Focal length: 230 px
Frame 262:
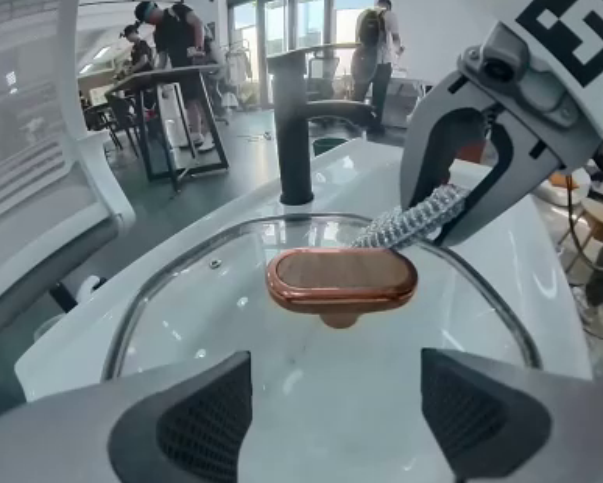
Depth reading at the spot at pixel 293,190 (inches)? 12.0 inches
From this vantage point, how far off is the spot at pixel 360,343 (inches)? 6.3 inches
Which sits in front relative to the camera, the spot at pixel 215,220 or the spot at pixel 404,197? The spot at pixel 404,197
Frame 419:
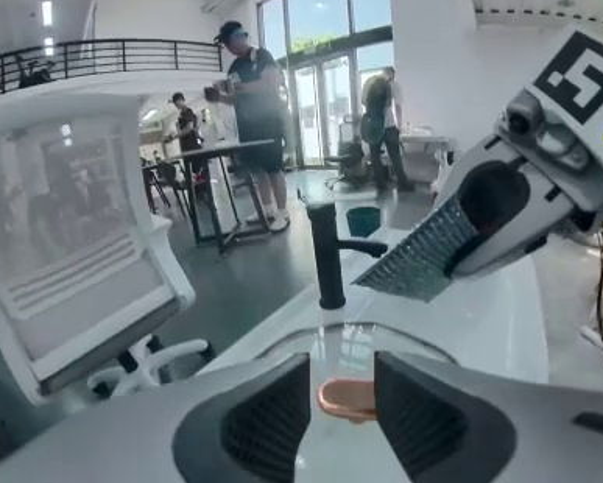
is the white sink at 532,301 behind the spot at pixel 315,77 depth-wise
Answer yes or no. No
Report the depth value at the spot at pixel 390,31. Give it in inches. 120.0 inches
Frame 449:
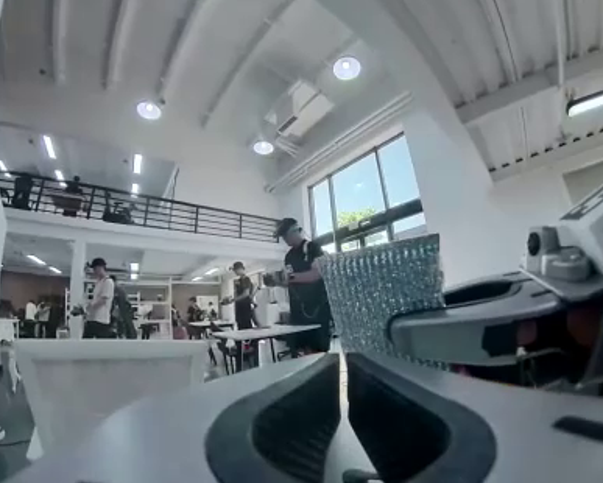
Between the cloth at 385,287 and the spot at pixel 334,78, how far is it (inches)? 210.7 inches
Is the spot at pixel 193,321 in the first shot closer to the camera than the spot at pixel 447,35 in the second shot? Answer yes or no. Yes
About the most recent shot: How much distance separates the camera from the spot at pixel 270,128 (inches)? 220.6 inches
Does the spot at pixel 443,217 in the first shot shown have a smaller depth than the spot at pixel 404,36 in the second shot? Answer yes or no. Yes
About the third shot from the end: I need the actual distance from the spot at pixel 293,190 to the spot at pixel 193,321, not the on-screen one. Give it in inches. 7.7 inches
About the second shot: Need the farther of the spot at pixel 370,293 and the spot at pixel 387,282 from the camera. The spot at pixel 370,293
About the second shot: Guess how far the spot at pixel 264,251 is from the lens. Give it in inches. 74.4 inches
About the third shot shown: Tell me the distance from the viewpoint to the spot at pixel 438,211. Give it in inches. 144.6 inches
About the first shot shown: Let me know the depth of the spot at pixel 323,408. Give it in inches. 5.0 inches
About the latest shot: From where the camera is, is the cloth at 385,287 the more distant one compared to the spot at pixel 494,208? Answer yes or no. No
